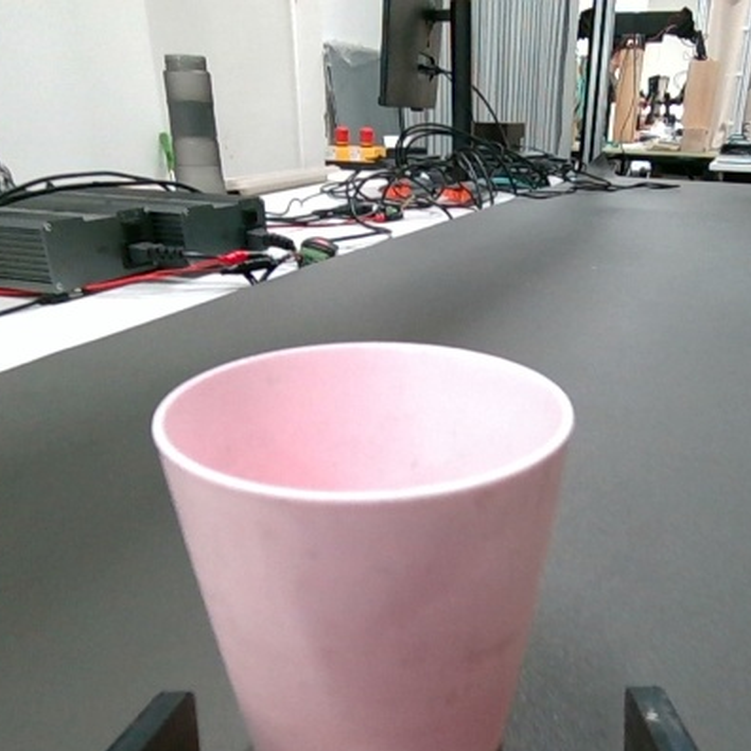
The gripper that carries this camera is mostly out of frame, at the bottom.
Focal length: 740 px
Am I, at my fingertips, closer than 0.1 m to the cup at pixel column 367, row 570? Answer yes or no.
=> yes
